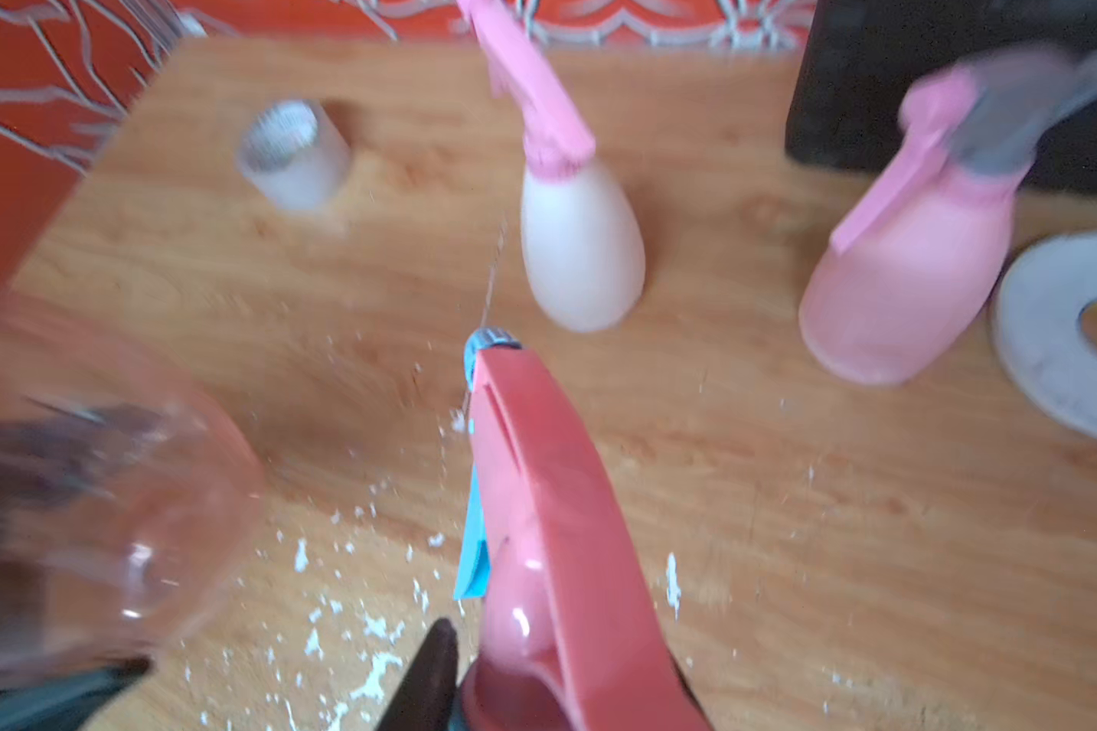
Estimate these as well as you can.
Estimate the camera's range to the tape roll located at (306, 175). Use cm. 47 cm
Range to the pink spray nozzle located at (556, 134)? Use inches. 9 in
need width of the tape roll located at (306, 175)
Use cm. 11 cm
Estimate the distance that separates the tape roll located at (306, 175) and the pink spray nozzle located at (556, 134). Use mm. 337 mm
